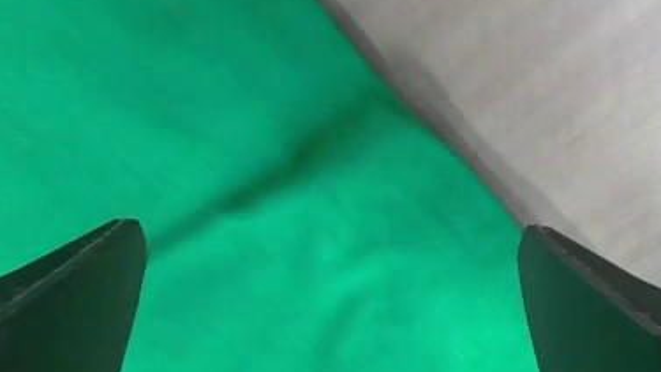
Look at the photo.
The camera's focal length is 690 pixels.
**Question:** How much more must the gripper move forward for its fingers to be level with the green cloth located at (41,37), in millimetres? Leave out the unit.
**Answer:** 63

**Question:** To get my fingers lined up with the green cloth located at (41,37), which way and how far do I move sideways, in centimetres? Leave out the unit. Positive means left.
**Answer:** +7.9

